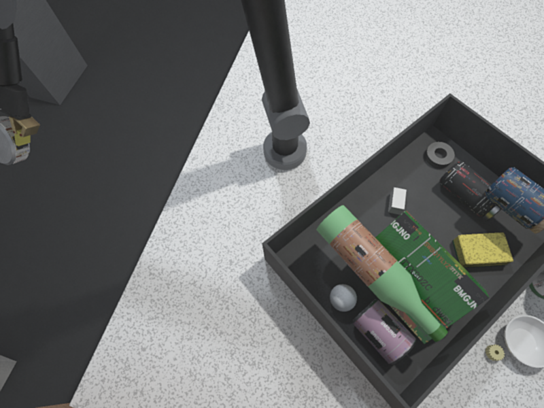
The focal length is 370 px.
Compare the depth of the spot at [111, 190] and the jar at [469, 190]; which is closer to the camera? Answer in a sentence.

Comparing the spot at [111, 190] with the jar at [469, 190], the nearer to the camera is the jar at [469, 190].

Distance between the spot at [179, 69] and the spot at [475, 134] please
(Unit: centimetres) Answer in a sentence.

The estimated distance from the spot at [475, 134] to the spot at [179, 69] is 155.9 centimeters.

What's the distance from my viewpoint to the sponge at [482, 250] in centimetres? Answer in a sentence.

The depth of the sponge at [482, 250] is 82.2 centimeters.

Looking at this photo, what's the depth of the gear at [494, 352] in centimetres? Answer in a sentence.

The distance between the lens and the gear at [494, 352] is 75.3 centimeters.

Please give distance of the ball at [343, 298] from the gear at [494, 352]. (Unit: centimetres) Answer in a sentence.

Between the ball at [343, 298] and the gear at [494, 352], the distance is 32.7 centimeters.

